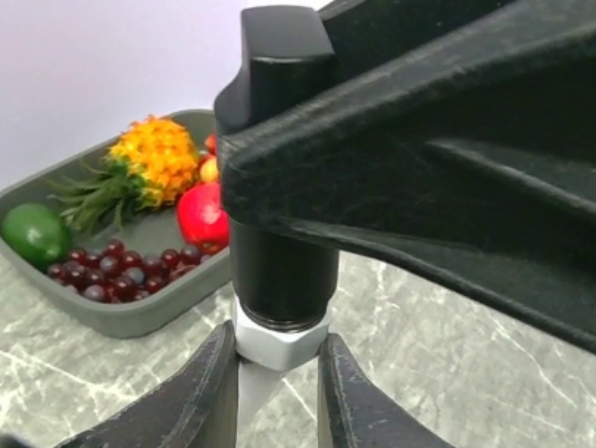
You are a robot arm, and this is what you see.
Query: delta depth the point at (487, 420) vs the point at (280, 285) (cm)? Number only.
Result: 38.9
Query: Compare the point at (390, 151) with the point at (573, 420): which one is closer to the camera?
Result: point at (390, 151)
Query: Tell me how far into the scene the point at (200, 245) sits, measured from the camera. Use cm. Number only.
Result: 62.3
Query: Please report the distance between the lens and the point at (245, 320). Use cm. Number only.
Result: 13.0
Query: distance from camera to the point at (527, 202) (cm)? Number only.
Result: 8.8
